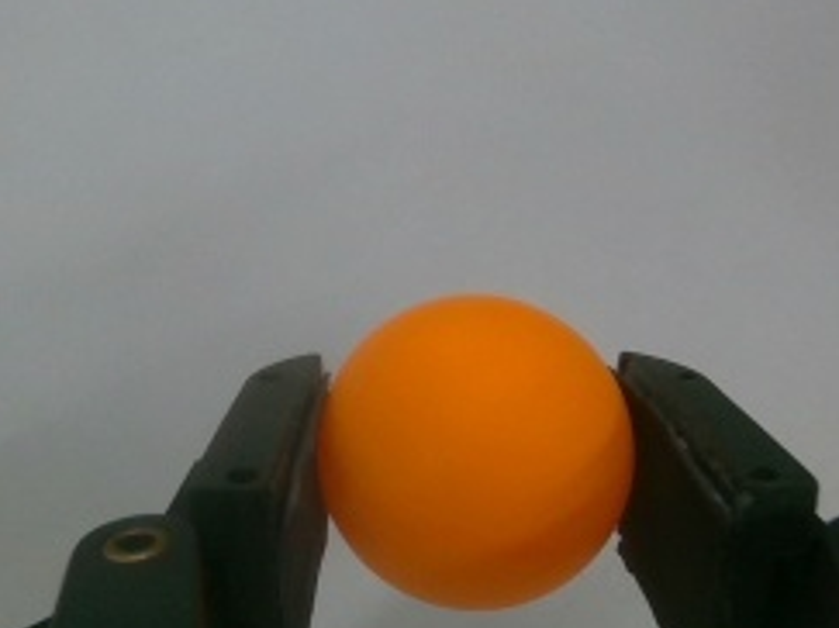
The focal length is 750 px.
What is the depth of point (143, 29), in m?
0.263
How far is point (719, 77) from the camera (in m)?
0.314
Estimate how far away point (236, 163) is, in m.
0.237
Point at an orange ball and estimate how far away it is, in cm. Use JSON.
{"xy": [474, 450], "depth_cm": 7.1}
